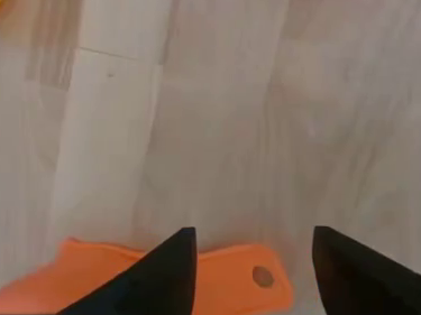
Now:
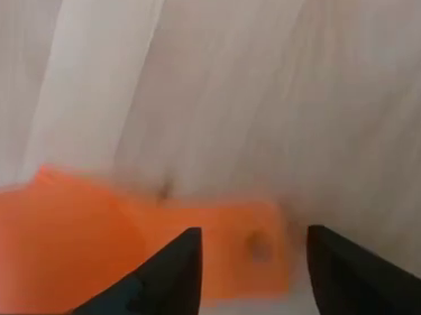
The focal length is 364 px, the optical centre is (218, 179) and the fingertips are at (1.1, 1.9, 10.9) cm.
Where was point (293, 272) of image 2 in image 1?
[293, 296]
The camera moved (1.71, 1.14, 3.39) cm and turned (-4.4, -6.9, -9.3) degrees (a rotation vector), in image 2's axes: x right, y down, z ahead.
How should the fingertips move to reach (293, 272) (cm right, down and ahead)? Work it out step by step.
In image 1: (293, 296)
Lens distortion: small
Corrected for the turn = (293, 296) rotated by (4.4, 6.9, 9.3) degrees = (320, 283)
Shift in x = 320 - 293 = 27 px
Pixels from centre = 320 - 218 = 102 px
Depth = (focal length * move right - pixels from centre * move ahead) / shift = (364 * 1.71 - 102 * 3.39) / 27 = (622.44 - 345.78) / 27 = 276.66 / 27 = 10.2 cm
Right of the camera = (x - centre x) * depth / focal length = (293 - 218) * 10.2 / 364 = 2.1 cm
Down from the camera = (y - centre y) * depth / focal length = (272 - 179) * 10.2 / 364 = 2.6 cm
From the fingertips = (right, down, depth) - fingertips = (2.1, 2.6, 10.2) - (1.1, 1.9, 10.9) = (1.0, 0.7, -0.7) cm
Would closing now pinch that exact spot? yes
